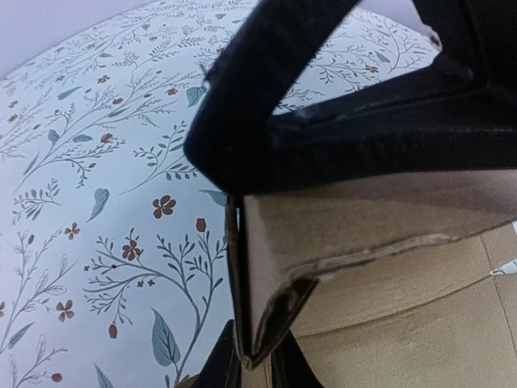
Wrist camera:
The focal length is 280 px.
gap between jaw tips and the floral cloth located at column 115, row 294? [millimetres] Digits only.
92
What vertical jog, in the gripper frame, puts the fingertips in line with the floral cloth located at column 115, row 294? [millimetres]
down 25
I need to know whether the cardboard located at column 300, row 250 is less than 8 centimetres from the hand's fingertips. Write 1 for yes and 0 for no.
1
